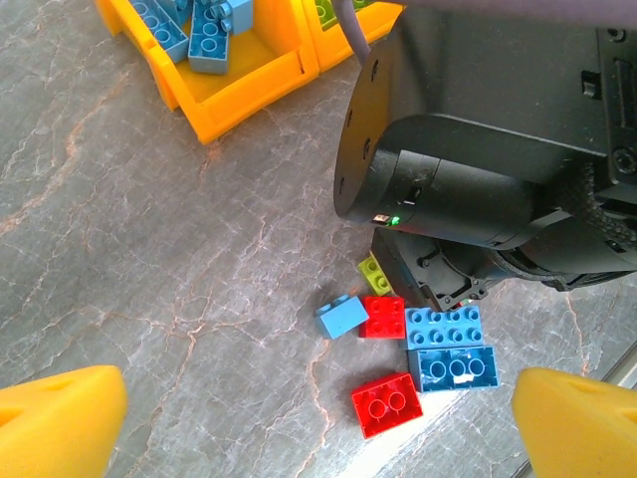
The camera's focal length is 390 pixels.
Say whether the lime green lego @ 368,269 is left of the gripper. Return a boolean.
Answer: False
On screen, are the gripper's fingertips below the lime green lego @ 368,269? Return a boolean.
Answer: True
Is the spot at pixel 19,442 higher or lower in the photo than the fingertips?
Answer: Lower
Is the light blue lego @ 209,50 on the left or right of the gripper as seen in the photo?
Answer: Left
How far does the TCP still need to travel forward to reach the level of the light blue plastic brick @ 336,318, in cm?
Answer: About 16.3 cm
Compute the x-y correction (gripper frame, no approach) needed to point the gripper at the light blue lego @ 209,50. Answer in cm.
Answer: 9.4 cm to the left, then 7.3 cm up
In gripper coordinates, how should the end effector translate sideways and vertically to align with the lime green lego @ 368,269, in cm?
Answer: 4.0 cm to the right, then 8.8 cm down
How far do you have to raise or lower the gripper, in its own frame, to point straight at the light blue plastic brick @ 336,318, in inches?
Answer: 4.1 in down
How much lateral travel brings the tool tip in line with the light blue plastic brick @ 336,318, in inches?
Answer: 0.5 in to the right
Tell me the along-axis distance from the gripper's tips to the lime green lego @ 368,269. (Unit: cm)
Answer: About 20.8 cm
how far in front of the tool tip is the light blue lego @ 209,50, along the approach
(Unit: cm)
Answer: About 29.5 cm
